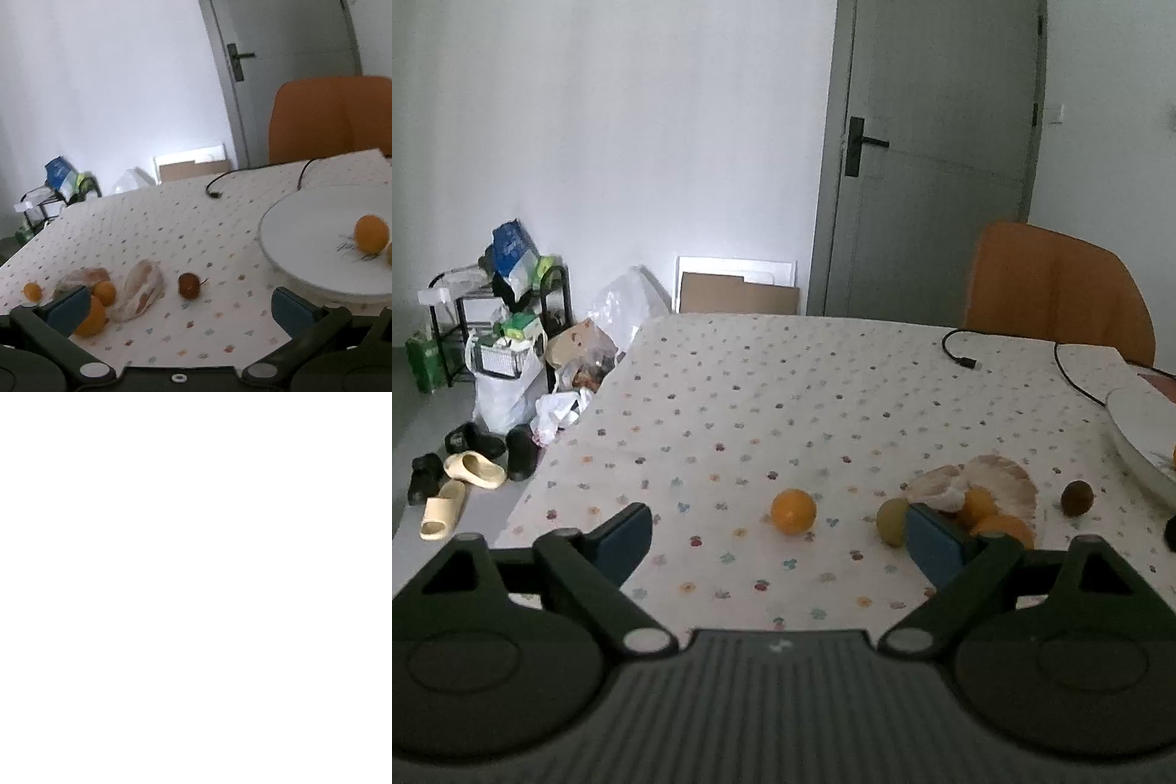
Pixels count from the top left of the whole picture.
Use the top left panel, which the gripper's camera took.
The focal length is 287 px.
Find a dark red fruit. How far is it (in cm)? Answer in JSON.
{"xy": [189, 284], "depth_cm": 25.9}
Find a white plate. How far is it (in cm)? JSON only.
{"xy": [305, 235], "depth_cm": 28.7}
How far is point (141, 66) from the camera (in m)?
1.557
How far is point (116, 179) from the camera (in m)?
1.942
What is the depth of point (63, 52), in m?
1.578
